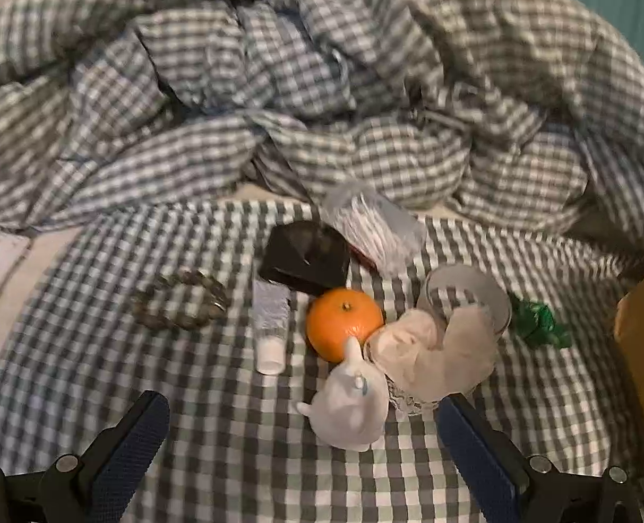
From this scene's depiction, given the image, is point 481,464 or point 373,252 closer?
point 481,464

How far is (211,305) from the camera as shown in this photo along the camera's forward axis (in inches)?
10.24

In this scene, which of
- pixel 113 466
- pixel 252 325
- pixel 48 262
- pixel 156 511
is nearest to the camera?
pixel 113 466

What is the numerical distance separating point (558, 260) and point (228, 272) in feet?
1.283

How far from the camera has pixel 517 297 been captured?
27.1 cm

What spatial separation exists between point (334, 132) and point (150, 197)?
21.9cm

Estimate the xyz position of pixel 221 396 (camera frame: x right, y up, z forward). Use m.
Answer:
(-0.067, -0.090, 0.199)

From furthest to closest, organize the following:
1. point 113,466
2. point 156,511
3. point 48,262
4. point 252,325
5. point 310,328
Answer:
point 48,262 > point 252,325 > point 310,328 > point 156,511 > point 113,466

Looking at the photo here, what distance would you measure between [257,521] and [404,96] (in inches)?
15.20

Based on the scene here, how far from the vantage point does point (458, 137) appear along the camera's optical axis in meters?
0.332

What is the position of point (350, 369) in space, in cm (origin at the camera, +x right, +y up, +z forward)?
(1.5, -5.6, 16.6)

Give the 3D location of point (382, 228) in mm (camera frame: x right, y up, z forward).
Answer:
(56, 31, 301)

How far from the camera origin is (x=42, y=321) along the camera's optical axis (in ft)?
0.689

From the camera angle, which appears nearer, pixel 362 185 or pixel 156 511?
pixel 156 511

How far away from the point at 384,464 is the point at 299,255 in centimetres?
16.8

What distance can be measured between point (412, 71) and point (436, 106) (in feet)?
0.169

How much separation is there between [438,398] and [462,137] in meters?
0.286

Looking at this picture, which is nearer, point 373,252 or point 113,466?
point 113,466

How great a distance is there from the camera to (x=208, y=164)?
330 mm

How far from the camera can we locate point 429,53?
0.256 meters

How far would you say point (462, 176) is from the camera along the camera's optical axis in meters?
0.379

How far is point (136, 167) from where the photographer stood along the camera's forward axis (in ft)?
1.014

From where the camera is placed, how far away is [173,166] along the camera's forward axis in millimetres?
321
